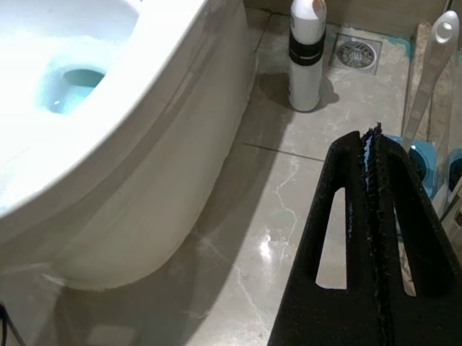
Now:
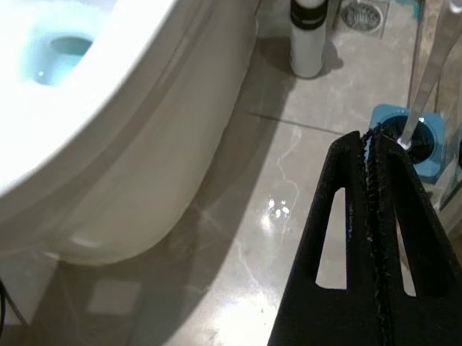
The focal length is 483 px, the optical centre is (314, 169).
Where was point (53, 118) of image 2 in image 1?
[72, 137]
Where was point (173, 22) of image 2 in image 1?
[182, 52]
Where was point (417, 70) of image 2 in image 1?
[409, 103]
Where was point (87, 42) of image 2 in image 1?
[99, 75]
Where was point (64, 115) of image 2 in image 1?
[81, 133]
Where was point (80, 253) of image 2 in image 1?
[83, 278]
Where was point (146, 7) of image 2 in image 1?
[158, 39]
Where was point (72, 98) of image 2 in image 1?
[89, 118]
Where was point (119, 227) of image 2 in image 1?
[123, 250]
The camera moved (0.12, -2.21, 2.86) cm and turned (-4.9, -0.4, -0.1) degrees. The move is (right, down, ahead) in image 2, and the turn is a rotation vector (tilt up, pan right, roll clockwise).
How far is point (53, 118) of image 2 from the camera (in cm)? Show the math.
Same point in image 1: (72, 137)
Lens distortion: small
With the camera's turn undone = (72, 137) rotated by (4.9, 0.4, 0.1) degrees = (74, 95)
Disparity in y = 95 − 118 = -23 px
Pixels from centre = 95 − 169 = -74 px
Depth = (focal length × move down − pixels from centre × move ahead) / disparity = (483 × (-2.21) − (-74) × 2.86) / (-23) = (-1067.43 − (-211.64)) / (-23) = -855.79 / (-23) = 37.2 cm
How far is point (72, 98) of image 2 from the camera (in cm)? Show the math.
Same point in image 1: (89, 118)
Lens distortion: small
With the camera's turn undone = (89, 118) rotated by (4.9, 0.4, 0.1) degrees = (90, 76)
Disparity in y = 76 − 98 = -22 px
Pixels from centre = 76 − 169 = -93 px
Depth = (focal length × move down − pixels from centre × move ahead) / disparity = (483 × (-2.21) − (-93) × 2.86) / (-22) = (-1067.43 − (-265.98)) / (-22) = -801.45 / (-22) = 36.4 cm
